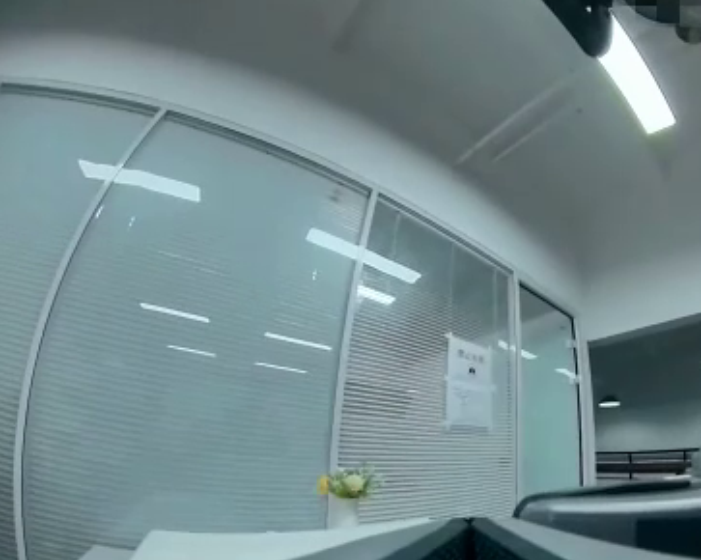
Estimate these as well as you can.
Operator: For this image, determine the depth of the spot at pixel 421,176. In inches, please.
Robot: The spot at pixel 421,176 sits about 71.5 inches away.
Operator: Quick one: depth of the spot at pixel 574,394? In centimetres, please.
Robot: Depth: 166.0 centimetres.
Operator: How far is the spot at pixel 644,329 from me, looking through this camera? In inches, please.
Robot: 59.8 inches, roughly.
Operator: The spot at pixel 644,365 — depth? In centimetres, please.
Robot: Depth: 302.2 centimetres.
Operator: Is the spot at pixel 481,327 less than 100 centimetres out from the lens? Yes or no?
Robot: No
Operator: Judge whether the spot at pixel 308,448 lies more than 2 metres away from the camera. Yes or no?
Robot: No
